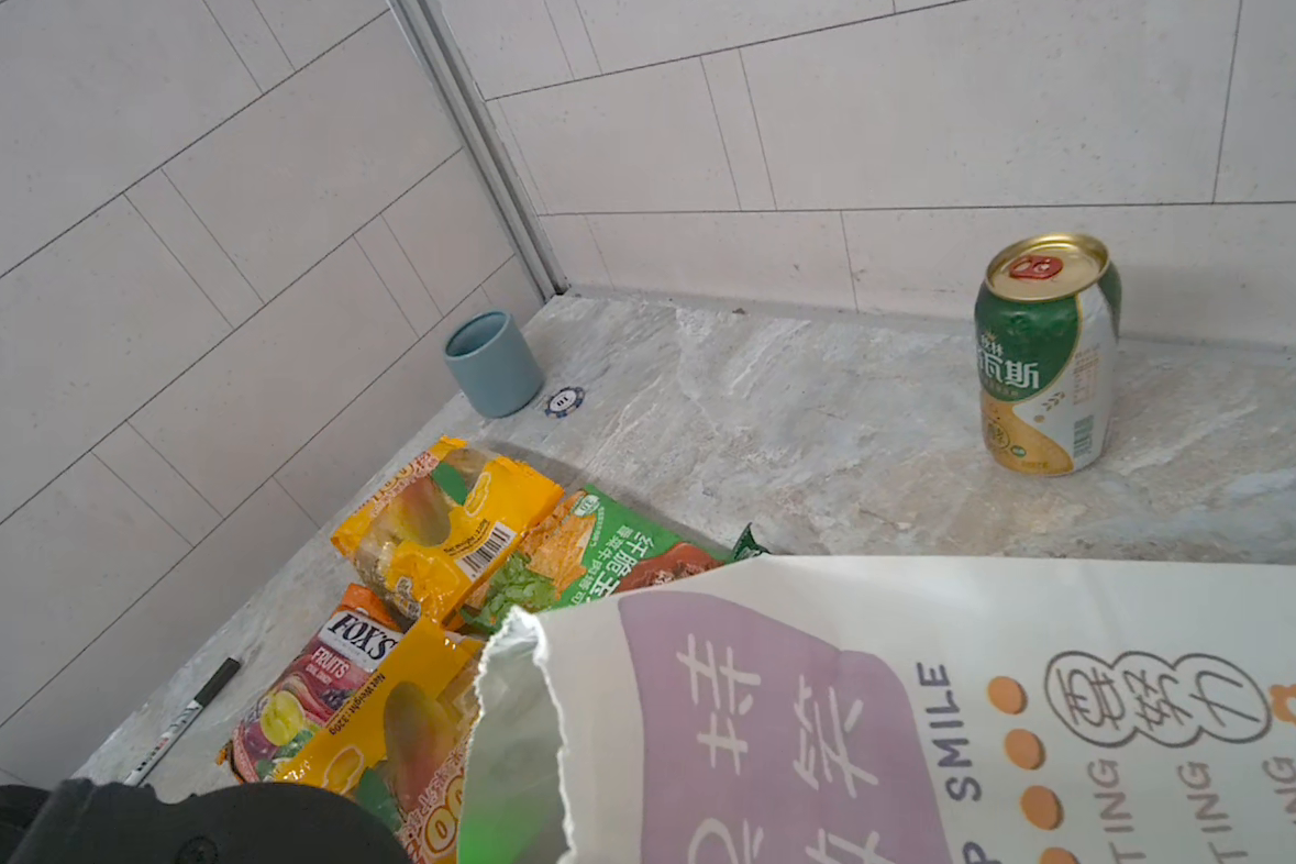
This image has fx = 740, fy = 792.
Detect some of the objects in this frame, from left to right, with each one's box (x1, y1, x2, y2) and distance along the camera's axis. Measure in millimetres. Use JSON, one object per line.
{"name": "yellow snack bag", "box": [332, 439, 562, 622], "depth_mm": 565}
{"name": "blue cup", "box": [444, 310, 545, 418], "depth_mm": 689}
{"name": "green snack bag", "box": [463, 485, 721, 634], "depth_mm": 495}
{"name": "green beverage can", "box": [975, 233, 1121, 476], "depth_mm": 359}

